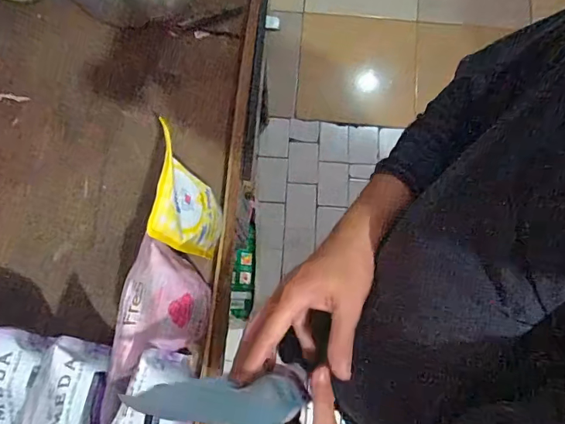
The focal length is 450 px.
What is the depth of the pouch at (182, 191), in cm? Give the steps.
Endpoints: (164, 118), (151, 238)
Actual size ≈ 13.0 cm
Size in pixels = √((164 − 151)² + (238 − 118)²) = 121 px
Depth = focal length × actual size ÷ size in pixels = 450 × 13.0 ÷ 121 = 48.3 cm
